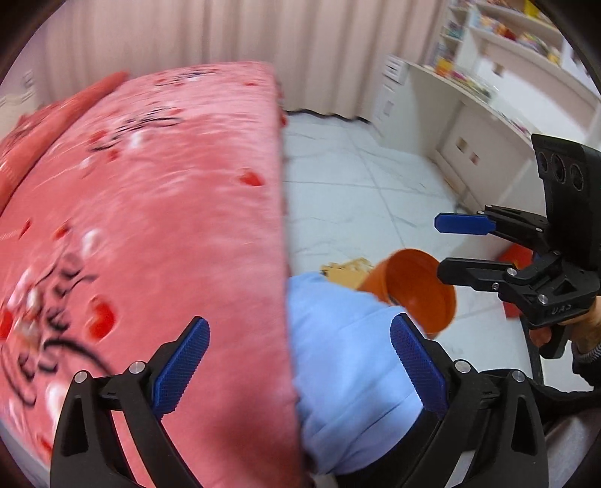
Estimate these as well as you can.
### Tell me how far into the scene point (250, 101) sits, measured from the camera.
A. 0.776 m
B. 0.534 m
B

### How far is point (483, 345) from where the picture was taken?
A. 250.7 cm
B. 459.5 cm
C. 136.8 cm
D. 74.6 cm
D

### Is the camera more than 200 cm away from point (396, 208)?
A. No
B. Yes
A

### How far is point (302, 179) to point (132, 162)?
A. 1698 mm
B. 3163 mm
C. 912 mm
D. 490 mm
C

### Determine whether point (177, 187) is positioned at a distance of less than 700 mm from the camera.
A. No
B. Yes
B

